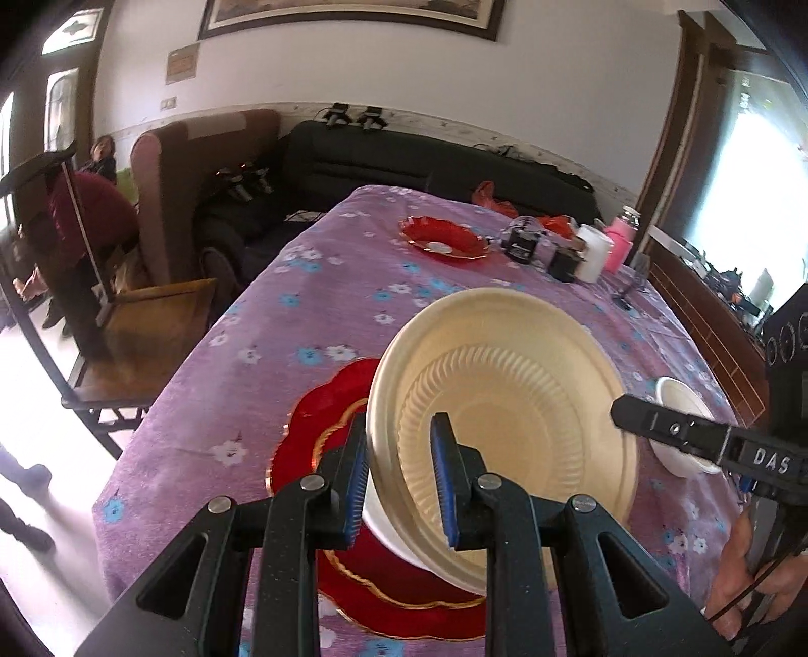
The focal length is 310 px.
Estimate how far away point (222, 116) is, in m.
0.959
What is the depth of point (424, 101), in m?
1.366
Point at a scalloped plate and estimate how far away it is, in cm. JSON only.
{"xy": [323, 420], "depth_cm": 19.6}
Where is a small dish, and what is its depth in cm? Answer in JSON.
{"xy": [442, 239], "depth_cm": 55.0}
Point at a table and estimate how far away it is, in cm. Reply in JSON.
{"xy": [283, 364], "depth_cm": 26.2}
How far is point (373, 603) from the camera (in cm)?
11.9
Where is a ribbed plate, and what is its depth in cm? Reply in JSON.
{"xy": [510, 420], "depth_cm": 16.0}
